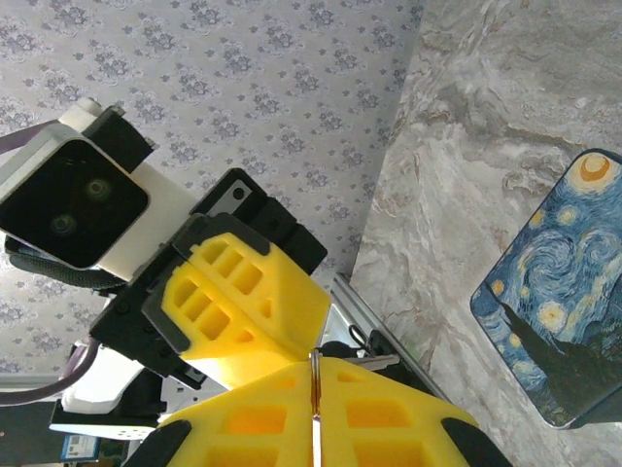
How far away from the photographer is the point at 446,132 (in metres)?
0.552

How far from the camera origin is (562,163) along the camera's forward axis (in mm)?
374

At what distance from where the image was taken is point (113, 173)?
0.151m

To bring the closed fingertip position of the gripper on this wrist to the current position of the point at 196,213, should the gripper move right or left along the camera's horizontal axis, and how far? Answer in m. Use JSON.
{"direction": "left", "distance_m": 0.057}

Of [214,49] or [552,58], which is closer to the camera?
[552,58]

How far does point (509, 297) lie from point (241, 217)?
24.8 centimetres

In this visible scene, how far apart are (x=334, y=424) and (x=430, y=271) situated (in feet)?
1.675

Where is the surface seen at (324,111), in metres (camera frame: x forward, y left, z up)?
(0.735, -0.023, 0.237)

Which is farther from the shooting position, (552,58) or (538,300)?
(552,58)

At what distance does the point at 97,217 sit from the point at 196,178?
1.879 ft

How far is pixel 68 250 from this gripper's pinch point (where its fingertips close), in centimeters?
11.9

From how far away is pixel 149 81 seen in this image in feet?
2.085

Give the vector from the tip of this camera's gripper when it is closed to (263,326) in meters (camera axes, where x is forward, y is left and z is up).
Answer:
(0.026, 0.016, 0.006)

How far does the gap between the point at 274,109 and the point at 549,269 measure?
552 mm

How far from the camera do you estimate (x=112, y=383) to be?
1.243 feet

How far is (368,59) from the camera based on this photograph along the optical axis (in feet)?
2.389

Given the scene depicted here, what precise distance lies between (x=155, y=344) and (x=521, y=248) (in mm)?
290

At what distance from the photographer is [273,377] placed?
0.264ft

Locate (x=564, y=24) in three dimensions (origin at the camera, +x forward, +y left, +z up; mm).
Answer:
(394, -264, 219)

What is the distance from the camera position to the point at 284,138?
0.729 m

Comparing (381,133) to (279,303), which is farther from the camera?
(381,133)

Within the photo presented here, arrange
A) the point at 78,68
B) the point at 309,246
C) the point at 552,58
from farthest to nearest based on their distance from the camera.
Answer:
the point at 78,68 → the point at 552,58 → the point at 309,246

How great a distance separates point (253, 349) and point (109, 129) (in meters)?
0.100

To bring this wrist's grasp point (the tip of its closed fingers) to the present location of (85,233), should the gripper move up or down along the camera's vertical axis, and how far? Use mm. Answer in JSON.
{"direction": "up", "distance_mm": 36}

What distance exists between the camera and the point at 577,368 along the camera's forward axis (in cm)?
26.3

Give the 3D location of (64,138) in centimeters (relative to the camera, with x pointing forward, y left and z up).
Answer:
(13.6, 9.0, 3.5)

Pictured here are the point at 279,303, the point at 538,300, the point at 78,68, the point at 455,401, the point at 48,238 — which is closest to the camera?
the point at 279,303
